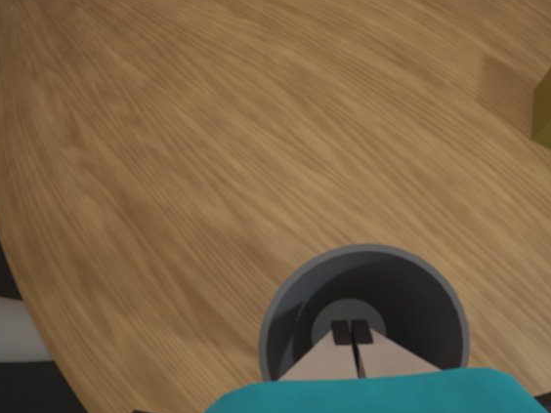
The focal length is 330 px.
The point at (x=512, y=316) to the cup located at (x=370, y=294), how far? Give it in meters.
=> Roughly 0.123 meters.
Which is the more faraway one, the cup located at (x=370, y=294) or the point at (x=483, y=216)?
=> The point at (x=483, y=216).
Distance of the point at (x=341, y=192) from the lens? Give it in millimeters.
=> Roughly 249 millimeters.
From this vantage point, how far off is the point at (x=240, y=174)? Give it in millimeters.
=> Roughly 267 millimeters.
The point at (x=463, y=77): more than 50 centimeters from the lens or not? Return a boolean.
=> False
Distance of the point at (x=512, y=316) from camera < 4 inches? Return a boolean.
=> False
